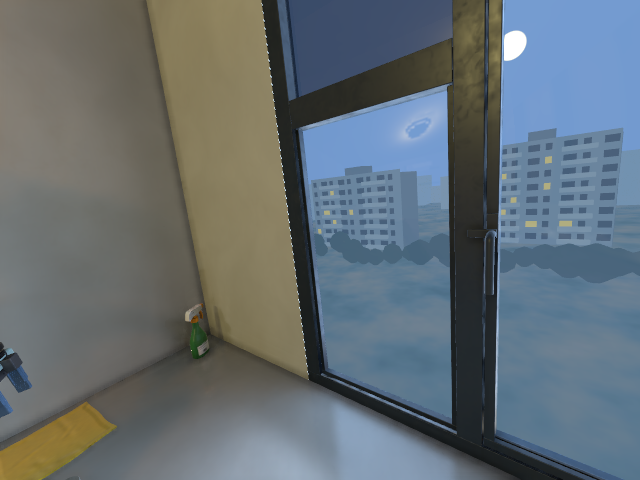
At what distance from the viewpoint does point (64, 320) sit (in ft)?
3.24

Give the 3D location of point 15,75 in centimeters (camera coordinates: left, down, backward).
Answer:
(96.7, -52.2, -87.5)

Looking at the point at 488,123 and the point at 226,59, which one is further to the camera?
the point at 226,59

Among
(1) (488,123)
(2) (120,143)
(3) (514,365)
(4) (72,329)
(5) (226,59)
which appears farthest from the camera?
(3) (514,365)

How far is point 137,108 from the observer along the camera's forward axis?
1139mm

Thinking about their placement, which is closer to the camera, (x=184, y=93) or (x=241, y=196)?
(x=241, y=196)

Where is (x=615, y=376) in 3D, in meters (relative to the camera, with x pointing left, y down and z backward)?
(-26.497, 12.240, -24.700)

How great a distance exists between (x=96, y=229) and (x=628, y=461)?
30.21 metres

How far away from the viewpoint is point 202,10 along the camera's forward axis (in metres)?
0.95

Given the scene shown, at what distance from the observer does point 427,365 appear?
94.159 feet

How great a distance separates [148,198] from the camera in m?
1.18

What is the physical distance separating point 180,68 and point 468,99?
3.606 feet

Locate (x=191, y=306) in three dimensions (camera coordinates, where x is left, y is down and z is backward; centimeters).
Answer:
(62.9, 32.6, -134.9)

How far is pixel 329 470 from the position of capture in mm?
684

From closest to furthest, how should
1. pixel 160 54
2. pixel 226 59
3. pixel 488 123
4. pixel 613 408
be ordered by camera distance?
pixel 488 123, pixel 226 59, pixel 160 54, pixel 613 408

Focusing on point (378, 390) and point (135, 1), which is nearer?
point (378, 390)

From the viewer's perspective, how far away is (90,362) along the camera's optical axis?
1.05 meters

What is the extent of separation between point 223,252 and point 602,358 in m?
39.99

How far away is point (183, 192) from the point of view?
1.30m

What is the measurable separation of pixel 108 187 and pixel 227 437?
99.5 centimetres

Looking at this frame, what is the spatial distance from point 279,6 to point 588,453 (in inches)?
1158.81

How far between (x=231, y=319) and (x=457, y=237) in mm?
1045

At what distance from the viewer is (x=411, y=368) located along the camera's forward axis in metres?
28.50
